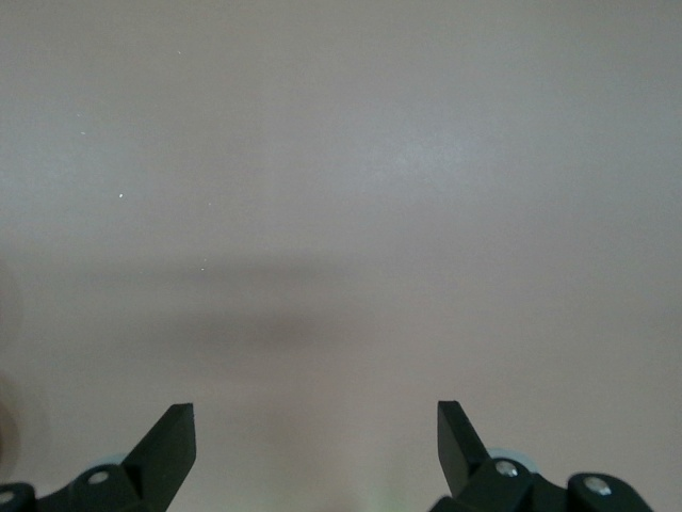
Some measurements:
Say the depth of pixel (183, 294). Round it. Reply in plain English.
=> 0.62 m.
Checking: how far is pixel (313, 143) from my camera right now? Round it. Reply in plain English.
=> The camera is 0.59 m from pixel (313, 143).
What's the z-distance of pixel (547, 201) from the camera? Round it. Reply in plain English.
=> Pixel (547, 201) sits about 0.59 m away.
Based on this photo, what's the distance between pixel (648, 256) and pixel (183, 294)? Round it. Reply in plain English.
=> Estimated: 0.69 m.
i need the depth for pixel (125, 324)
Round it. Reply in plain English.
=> 0.63 m.
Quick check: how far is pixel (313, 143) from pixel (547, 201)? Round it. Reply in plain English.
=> I get 0.35 m.
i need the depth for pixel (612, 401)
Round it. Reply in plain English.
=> Looks like 0.63 m.
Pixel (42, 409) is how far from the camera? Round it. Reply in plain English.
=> About 0.65 m.
